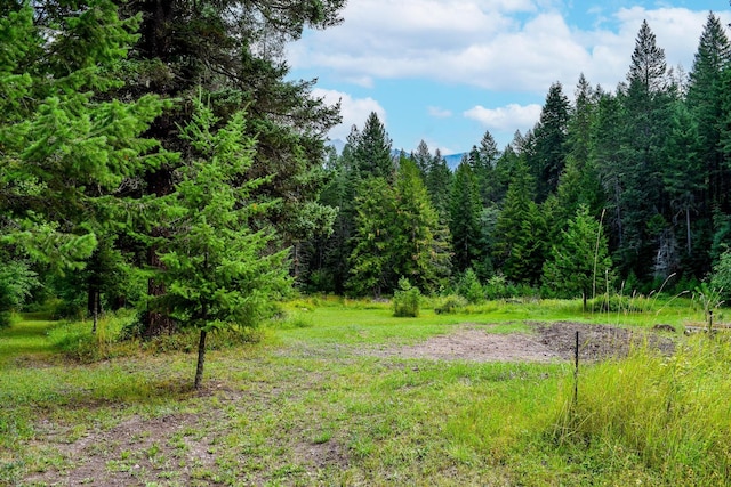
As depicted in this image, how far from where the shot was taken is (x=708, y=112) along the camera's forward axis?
30.4 metres

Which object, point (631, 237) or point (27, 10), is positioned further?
point (631, 237)

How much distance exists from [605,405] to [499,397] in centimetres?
136

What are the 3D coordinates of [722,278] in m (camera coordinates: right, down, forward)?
(11.90, 1.18, 15.88)

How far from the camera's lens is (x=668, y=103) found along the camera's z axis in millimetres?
34344

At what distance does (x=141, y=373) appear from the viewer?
7.95 m

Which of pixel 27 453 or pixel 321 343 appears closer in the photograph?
pixel 27 453

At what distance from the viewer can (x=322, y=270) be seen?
141ft

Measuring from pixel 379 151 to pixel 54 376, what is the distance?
3635 cm

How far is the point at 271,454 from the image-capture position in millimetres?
4465

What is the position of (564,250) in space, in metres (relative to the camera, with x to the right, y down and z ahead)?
(9.62, 0.33, 22.98)

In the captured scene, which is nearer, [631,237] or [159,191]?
[159,191]

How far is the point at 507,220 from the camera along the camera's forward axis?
40781mm

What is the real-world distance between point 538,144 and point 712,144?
82.2ft

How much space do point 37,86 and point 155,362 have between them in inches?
231

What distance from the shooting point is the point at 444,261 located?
37125 mm

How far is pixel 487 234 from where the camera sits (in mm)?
43531

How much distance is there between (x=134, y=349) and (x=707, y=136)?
35.1m

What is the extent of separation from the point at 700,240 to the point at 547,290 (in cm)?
954

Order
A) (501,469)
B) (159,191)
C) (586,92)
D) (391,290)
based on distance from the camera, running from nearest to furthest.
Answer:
(501,469) < (159,191) < (391,290) < (586,92)

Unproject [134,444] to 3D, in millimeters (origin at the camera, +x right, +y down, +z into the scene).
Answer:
(-2312, 2009, 4762)

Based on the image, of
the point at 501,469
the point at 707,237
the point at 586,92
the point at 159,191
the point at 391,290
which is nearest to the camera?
the point at 501,469

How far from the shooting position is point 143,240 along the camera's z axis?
625 centimetres
